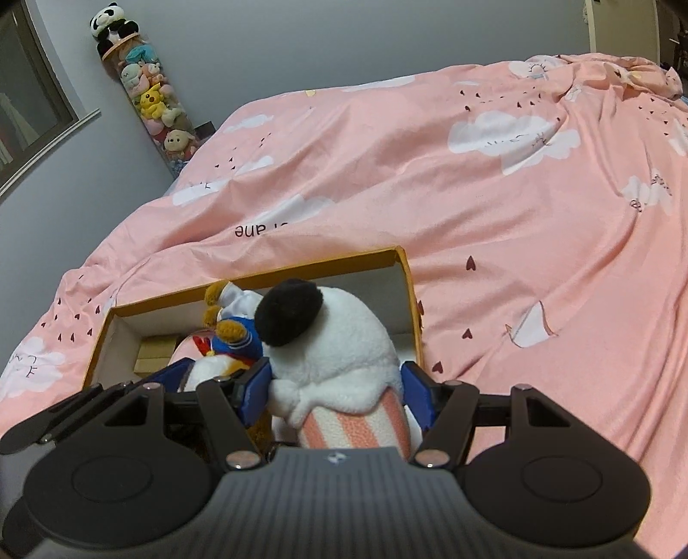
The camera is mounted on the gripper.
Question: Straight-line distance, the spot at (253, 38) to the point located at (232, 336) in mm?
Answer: approximately 1849 mm

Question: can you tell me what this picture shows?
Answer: a black gripper with blue pads is around a white plush toy with a black ear, over an open box of soft toys on a rumpled pink cloth with clouds and hearts.

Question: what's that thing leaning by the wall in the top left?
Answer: a clear tube of plush toys

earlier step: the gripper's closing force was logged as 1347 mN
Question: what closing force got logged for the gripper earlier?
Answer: 1347 mN

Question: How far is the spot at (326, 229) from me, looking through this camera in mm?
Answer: approximately 358 mm

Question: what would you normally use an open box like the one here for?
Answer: it's for holding and storing things.

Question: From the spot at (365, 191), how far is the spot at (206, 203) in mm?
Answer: approximately 257 mm

